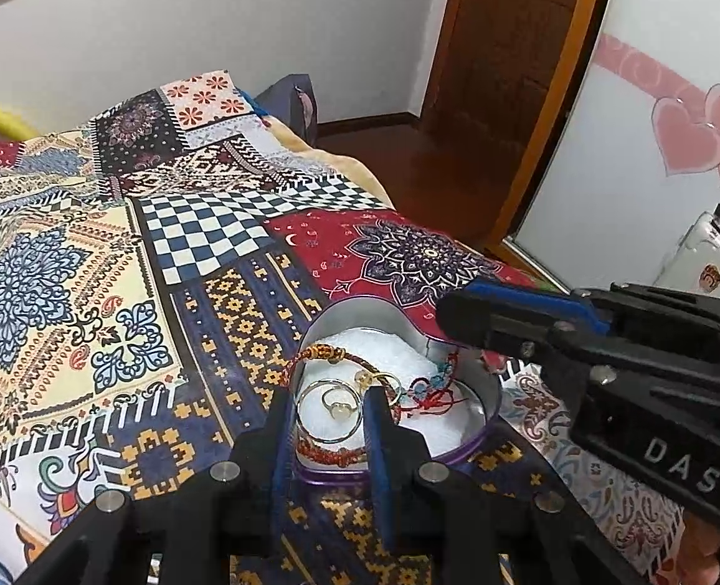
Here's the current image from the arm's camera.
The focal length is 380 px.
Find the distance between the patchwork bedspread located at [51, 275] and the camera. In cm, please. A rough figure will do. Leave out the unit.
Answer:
20
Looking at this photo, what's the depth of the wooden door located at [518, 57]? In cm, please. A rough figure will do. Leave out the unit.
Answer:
140
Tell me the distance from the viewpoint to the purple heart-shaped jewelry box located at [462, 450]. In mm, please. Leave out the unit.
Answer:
146
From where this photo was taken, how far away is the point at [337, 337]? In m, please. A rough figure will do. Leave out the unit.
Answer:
0.20
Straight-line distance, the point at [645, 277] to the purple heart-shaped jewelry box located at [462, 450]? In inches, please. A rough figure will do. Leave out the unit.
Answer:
43
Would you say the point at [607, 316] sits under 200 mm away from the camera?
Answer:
yep
